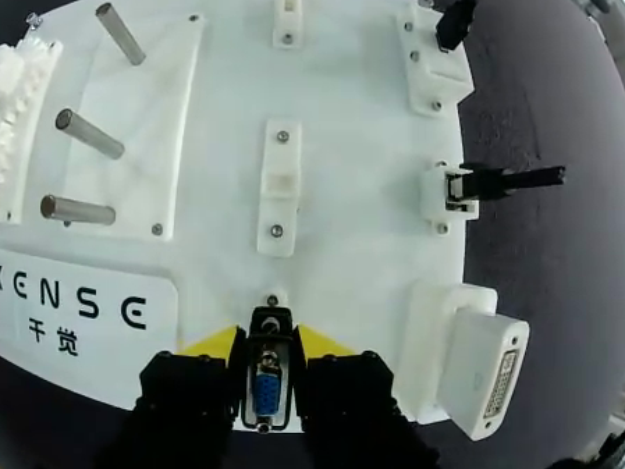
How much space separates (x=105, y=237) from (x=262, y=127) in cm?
8.9

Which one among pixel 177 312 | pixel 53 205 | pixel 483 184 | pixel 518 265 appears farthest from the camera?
pixel 518 265

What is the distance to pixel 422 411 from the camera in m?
0.103

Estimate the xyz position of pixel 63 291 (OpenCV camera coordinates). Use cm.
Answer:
(-12.2, 3.0, 10.6)

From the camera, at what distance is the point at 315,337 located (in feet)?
0.322

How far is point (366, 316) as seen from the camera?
5.10 inches

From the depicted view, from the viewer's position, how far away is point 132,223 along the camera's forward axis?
10.9 cm

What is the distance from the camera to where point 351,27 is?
0.131 meters

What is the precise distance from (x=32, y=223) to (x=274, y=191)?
133mm

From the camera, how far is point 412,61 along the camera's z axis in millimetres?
123

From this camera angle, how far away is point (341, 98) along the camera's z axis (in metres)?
0.129

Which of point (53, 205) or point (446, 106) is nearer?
point (53, 205)

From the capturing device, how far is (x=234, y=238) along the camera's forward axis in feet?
0.398

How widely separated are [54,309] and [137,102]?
0.374 feet

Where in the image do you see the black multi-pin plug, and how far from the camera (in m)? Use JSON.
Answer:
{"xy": [266, 397], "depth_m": 0.078}

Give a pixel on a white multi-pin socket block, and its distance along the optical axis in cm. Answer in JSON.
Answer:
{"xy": [472, 358], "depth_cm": 8.6}

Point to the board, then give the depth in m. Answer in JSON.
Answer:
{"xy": [352, 92], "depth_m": 0.129}

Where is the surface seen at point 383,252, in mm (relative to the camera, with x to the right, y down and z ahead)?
(32, 8, 131)

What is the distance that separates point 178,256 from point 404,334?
4.32 inches

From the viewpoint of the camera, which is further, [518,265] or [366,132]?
[518,265]
